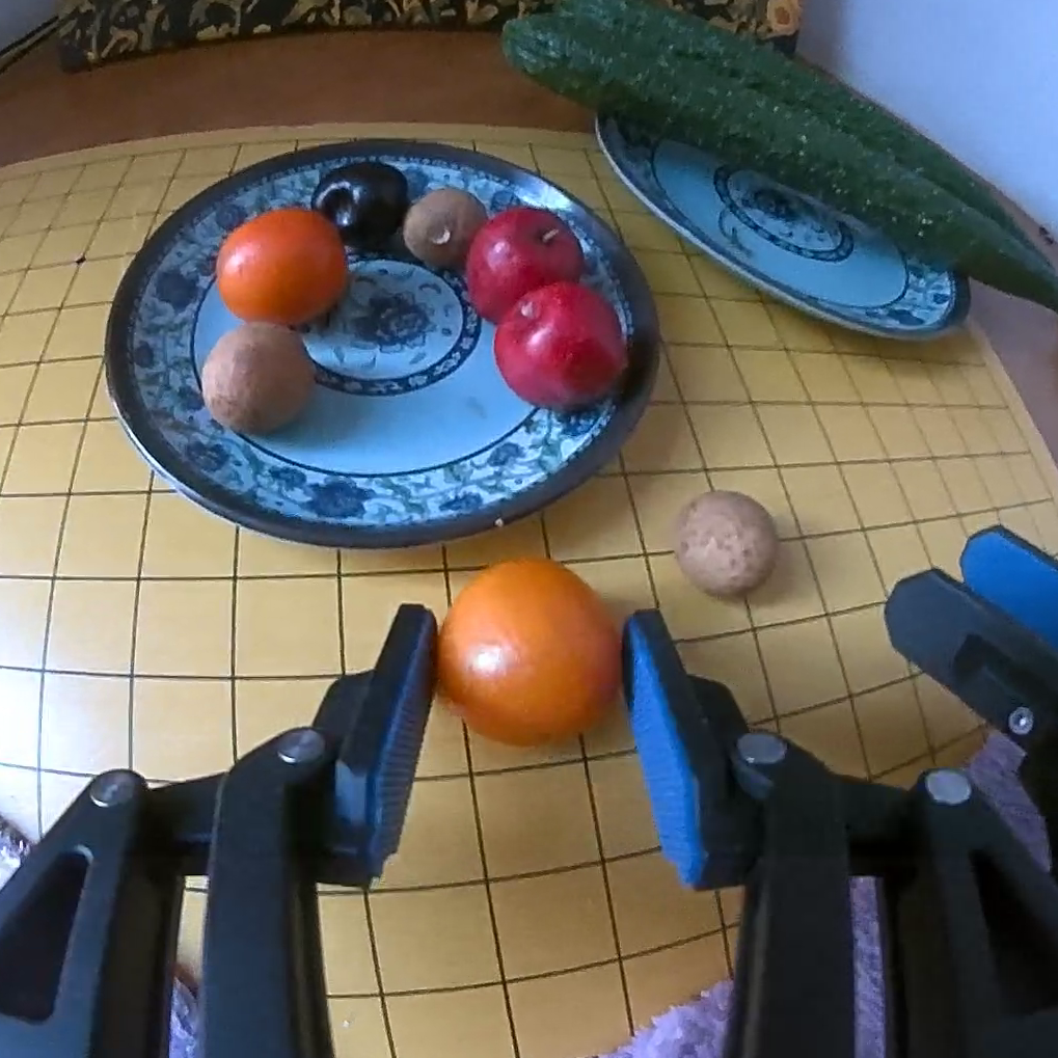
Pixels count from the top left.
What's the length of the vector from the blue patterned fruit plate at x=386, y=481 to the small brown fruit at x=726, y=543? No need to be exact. Approx. 8 cm.
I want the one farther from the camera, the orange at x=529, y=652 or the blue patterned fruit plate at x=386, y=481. The blue patterned fruit plate.
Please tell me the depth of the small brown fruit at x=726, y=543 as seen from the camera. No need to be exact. Approx. 13 cm.
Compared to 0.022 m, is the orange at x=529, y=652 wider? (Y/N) Y.
